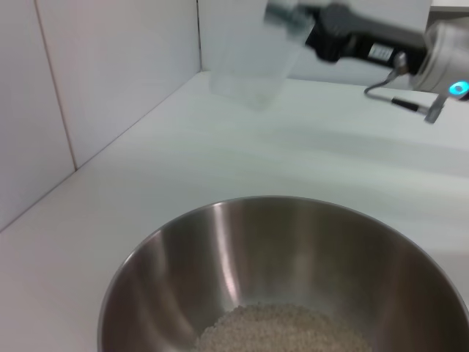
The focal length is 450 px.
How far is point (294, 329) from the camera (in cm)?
36.2
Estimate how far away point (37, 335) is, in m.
0.37
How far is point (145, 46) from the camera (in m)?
0.67
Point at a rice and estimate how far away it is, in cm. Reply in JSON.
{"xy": [258, 328], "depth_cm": 36.3}
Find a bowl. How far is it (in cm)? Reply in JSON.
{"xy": [323, 257], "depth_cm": 37.2}
